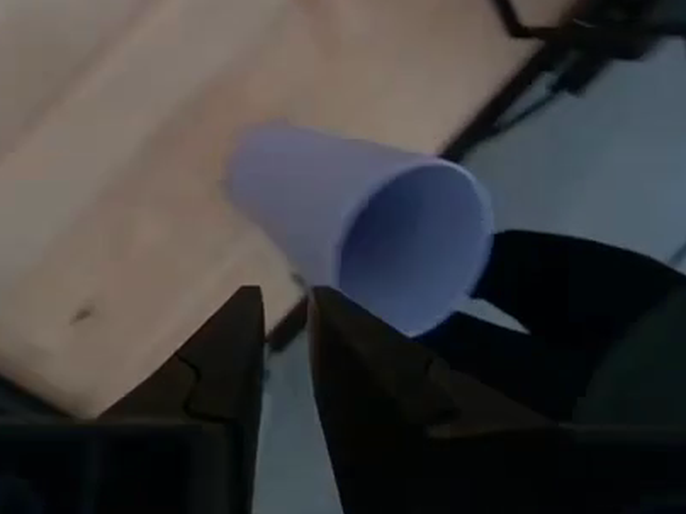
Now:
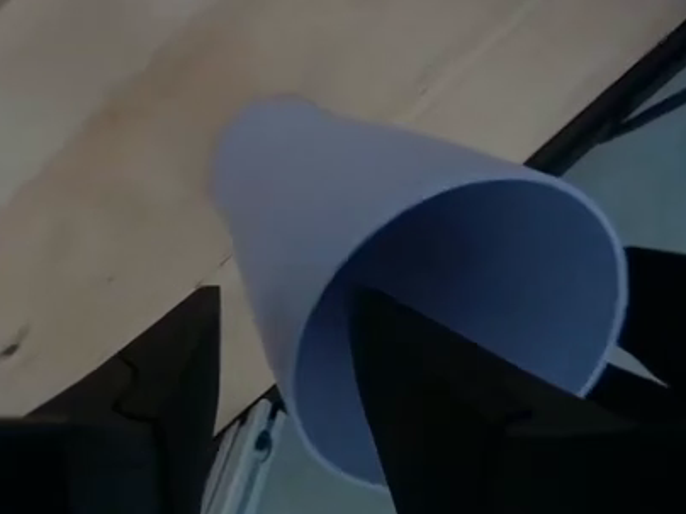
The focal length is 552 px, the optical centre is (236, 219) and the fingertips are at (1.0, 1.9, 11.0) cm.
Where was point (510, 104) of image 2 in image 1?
[417, 118]
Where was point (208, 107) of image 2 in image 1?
[222, 132]
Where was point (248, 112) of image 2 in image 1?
[249, 133]
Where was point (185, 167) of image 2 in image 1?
[207, 175]
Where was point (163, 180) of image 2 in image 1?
[193, 185]
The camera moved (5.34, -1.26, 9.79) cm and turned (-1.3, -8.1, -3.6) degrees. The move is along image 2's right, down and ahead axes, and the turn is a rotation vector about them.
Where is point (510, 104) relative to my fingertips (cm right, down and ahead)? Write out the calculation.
Same point in image 1: (417, 118)
Lens distortion: small
Without the rotation = (417, 118) rotated by (1.3, 8.1, 3.6) degrees = (516, 113)
Disparity in y = 113 - 104 = 9 px, too small to triangulate
Depth ~ 24.9 cm
Right of the camera = (x - centre x) * depth / focal length = (510 - 236) * 24.9 / 552 = 12.4 cm
Down from the camera = (y - centre y) * depth / focal length = (104 - 219) * 24.9 / 552 = -5.2 cm
From the fingertips = (right, down, depth) - fingertips = (12.4, -5.2, 24.9) - (1.0, 1.9, 11.0) = (11.4, -7.1, 13.9) cm
Between the fingers? no
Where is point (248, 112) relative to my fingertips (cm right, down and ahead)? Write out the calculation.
Same point in image 1: (249, 133)
Lens distortion: small
Without the rotation = (249, 133) rotated by (1.3, 8.1, 3.6) degrees = (334, 122)
Disparity in x = 334 - 248 = 86 px
Pixels from centre = 334 - 236 = 98 px
Depth = (focal length * move right - pixels from centre * move ahead) / disparity = (552 * 5.34 - 98 * 9.79) / 86 = (2947.68 - 959.42) / 86 = 1988.26 / 86 = 23.1 cm
Right of the camera = (x - centre x) * depth / focal length = (248 - 236) * 23.1 / 552 = 0.5 cm
Down from the camera = (y - centre y) * depth / focal length = (112 - 219) * 23.1 / 552 = -4.5 cm
From the fingertips = (right, down, depth) - fingertips = (0.5, -4.5, 23.1) - (1.0, 1.9, 11.0) = (-0.5, -6.4, 12.1) cm
Between the fingers? no
